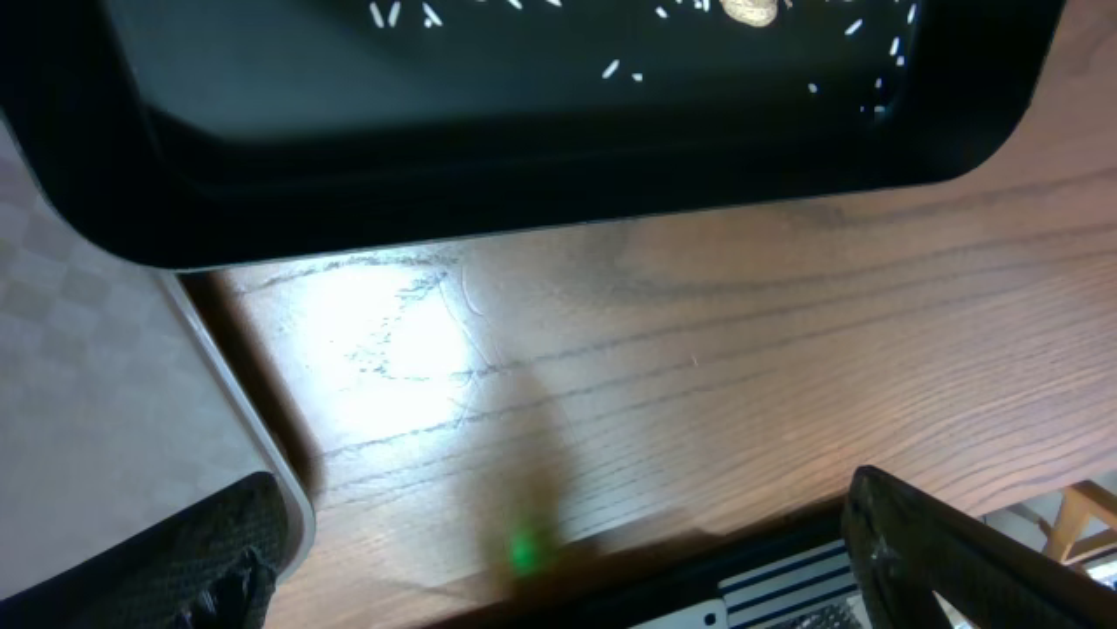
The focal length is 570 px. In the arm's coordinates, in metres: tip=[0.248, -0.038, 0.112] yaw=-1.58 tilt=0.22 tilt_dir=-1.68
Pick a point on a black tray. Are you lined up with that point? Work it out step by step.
Black tray: at (246, 130)
Going straight down, the gripper lands at: (478, 258)
Gap right in the image: about -0.067 m
Gap up in the image: about 0.048 m
Image right, in the arm's axes = (cos(yaw), sin(yaw)) = (cos(-1.58), sin(-1.58)) = (-0.009, -1.000)
Image up, in the arm's axes = (-sin(yaw), cos(yaw)) = (1.000, -0.009)
Move = gap right * image right + gap up * image up = -0.067 * (-0.009, -1.000) + 0.048 * (1.000, -0.009) = (0.049, 0.067) m
Target = tip + move = (0.248, -0.038) + (0.049, 0.067) = (0.297, 0.029) m
Distance to move = sqrt(0.049^2 + 0.067^2) = 0.083 m
Lined up (within 0.02 m)? 0.083 >= 0.02, so no
